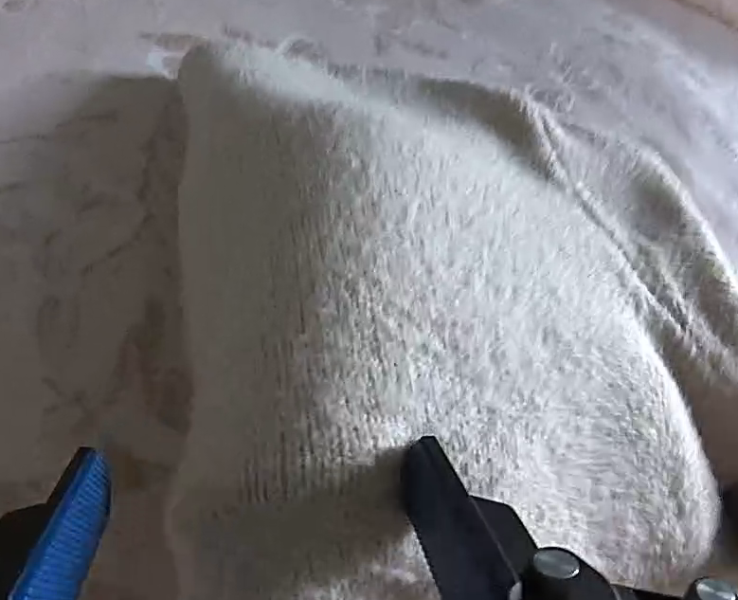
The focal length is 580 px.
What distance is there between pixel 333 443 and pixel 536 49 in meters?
0.463

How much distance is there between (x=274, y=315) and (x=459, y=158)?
0.098m

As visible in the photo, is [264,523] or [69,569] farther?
[264,523]

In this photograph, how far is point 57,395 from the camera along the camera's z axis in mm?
161

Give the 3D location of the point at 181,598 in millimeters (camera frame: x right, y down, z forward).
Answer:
(-37, 63, 106)

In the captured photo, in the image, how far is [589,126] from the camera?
409mm

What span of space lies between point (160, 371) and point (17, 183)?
4.11 inches

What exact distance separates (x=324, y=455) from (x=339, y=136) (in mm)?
98

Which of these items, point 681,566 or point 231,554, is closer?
point 231,554

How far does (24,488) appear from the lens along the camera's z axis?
0.140 m

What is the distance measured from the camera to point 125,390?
17.2 cm

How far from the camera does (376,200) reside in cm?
15.6

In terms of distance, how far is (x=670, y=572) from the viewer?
0.147 meters

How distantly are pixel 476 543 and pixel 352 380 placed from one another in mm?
47

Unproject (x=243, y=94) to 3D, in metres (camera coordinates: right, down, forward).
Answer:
(-0.044, -0.075, 0.200)

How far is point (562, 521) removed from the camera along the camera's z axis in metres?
0.134

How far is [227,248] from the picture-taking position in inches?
6.03

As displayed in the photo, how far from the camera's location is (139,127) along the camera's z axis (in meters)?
0.245

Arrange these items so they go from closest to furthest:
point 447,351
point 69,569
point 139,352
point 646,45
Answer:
point 69,569, point 447,351, point 139,352, point 646,45

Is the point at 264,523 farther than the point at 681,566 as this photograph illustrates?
No

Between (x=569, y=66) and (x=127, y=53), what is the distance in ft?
1.235

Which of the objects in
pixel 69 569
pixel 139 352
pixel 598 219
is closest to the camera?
pixel 69 569

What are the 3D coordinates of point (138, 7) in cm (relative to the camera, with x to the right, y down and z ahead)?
(-13.5, -18.4, 30.8)
